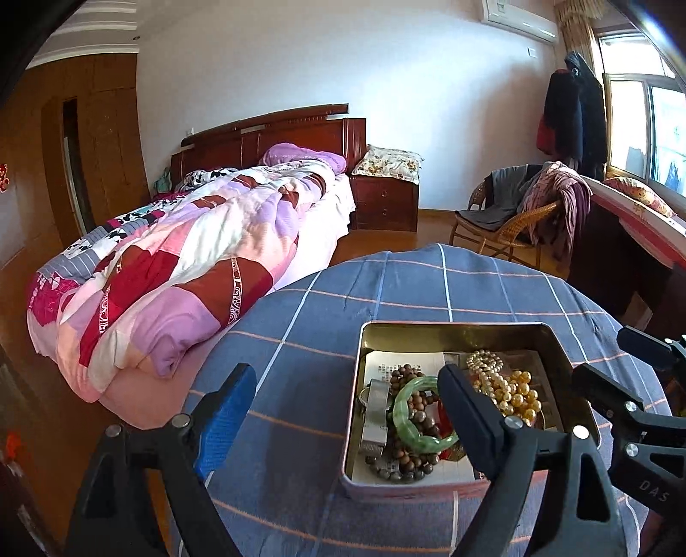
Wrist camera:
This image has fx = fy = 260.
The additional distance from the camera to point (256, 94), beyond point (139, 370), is 144 cm.
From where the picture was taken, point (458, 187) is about 214 cm away.
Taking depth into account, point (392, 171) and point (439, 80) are 103 cm apart.
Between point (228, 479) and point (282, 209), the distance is 82 cm.
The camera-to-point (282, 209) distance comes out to 84 cm.
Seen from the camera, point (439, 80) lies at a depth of 159 cm.
